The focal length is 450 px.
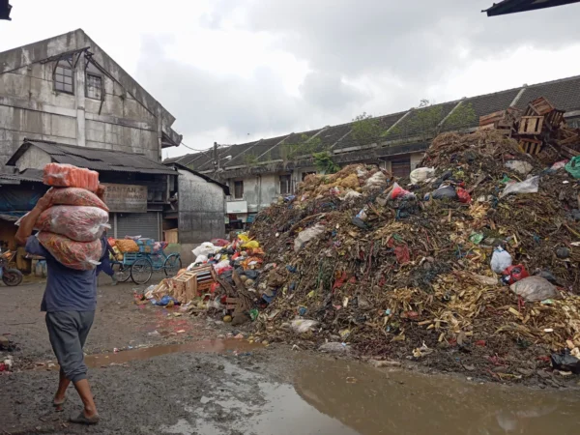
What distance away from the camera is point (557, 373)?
465 centimetres

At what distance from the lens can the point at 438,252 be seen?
6691mm

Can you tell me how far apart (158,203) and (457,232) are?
13344 mm

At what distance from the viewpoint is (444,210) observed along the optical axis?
7.59 m

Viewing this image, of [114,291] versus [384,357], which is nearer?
[384,357]

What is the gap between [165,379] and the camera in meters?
4.55

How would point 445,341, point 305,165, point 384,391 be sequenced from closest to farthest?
point 384,391 → point 445,341 → point 305,165

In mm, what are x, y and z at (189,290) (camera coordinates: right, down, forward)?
(-2066, 1507, 9203)

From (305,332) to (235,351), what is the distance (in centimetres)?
102

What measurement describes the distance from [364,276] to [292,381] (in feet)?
8.16

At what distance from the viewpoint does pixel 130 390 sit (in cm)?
418

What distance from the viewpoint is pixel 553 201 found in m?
7.17

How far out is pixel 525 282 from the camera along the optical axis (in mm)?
5801

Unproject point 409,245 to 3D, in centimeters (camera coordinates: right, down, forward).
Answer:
(185, 43, 692)

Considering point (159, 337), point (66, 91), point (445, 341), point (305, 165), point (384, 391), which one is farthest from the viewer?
point (305, 165)

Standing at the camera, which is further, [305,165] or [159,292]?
[305,165]

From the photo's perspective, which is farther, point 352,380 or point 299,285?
point 299,285

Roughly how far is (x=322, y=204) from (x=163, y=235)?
1056 cm

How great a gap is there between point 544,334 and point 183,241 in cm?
1519

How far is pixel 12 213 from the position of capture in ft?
44.8

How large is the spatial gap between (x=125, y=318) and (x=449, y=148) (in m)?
7.40

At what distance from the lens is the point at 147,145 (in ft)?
70.3

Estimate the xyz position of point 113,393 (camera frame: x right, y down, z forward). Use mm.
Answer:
(-1605, 1605, 4055)
